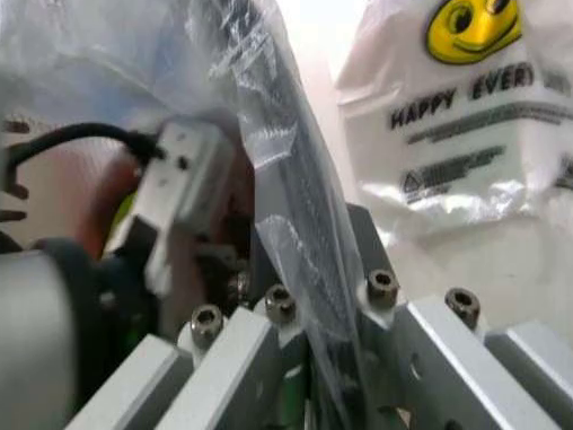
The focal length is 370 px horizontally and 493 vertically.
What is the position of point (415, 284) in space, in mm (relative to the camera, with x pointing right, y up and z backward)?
(175, -72, -519)

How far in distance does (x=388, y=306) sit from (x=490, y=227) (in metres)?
0.407

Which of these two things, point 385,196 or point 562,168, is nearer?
point 562,168

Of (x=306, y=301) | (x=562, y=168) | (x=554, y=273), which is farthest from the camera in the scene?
(x=554, y=273)

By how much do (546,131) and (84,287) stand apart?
15.62 inches

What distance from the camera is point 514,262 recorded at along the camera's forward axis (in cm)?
44.5

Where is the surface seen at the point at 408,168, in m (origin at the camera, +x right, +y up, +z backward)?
(0.147, 0.042, -0.457)

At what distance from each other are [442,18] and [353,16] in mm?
93

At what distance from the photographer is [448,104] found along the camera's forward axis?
0.420 m

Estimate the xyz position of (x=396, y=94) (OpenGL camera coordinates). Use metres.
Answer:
(0.126, 0.105, -0.432)

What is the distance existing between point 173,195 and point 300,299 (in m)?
0.109

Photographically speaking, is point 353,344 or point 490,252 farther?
point 490,252

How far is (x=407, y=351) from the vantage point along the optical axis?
8.5 centimetres

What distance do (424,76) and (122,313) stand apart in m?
0.371

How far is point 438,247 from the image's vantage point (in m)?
0.482

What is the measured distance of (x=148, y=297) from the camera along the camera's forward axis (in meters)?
0.175

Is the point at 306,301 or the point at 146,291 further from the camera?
the point at 146,291

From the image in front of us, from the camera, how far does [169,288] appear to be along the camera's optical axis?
7.09 inches

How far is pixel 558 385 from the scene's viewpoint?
2.68 inches

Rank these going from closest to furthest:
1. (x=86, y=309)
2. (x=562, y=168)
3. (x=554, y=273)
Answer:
(x=86, y=309) < (x=562, y=168) < (x=554, y=273)

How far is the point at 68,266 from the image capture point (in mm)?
151

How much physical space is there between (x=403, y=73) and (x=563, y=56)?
6.13 inches

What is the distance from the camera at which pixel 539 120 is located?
0.368 metres
